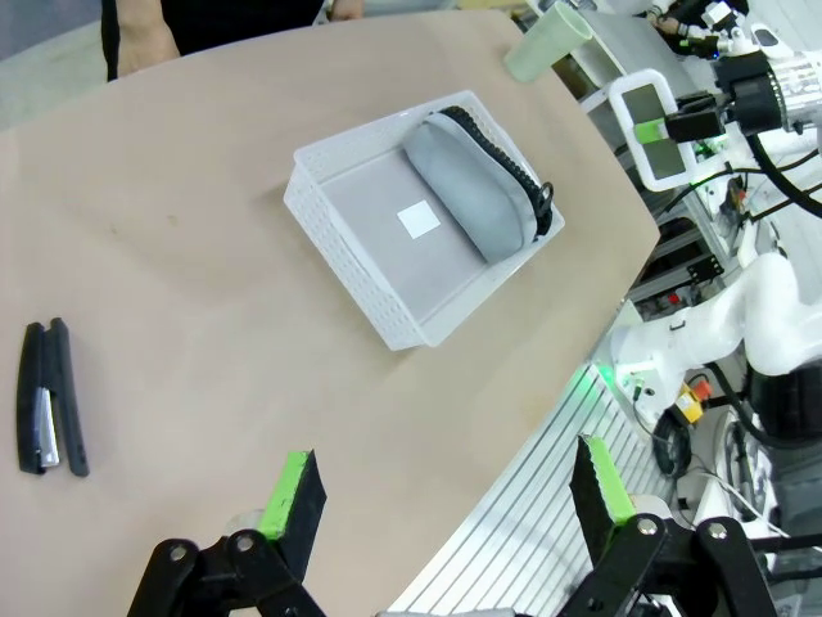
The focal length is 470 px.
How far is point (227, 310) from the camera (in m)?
0.39
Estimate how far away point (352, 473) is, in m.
0.41
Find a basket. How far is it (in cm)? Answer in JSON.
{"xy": [352, 179], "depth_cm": 50.2}
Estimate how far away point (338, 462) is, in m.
0.41
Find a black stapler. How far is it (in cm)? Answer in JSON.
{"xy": [44, 378], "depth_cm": 27.0}
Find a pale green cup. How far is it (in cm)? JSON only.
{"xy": [560, 31], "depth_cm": 64.3}
